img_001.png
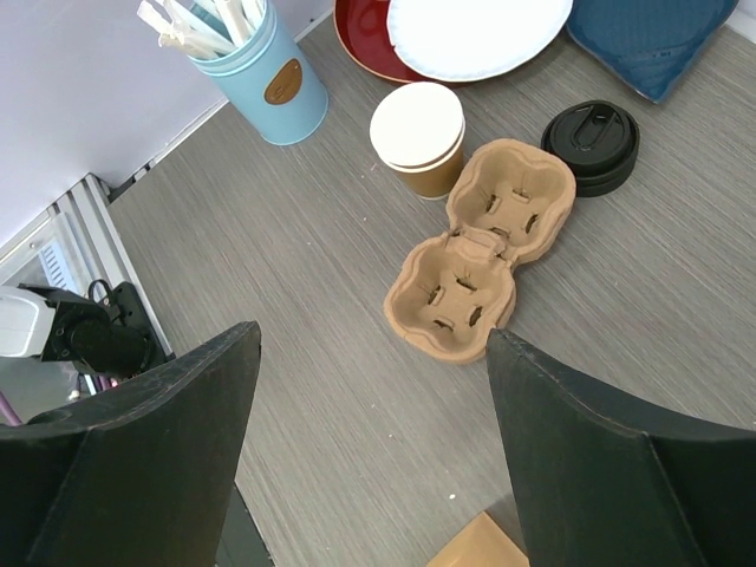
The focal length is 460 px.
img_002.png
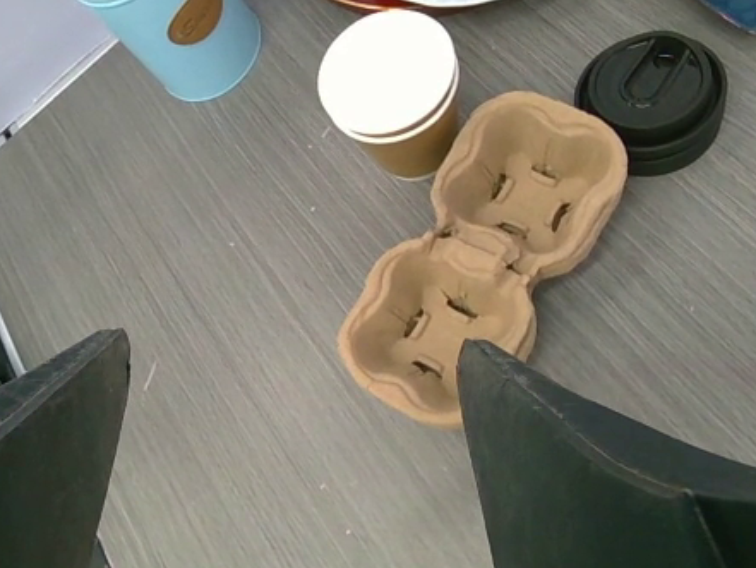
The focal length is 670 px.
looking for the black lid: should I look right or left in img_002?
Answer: right
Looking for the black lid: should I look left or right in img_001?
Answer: right
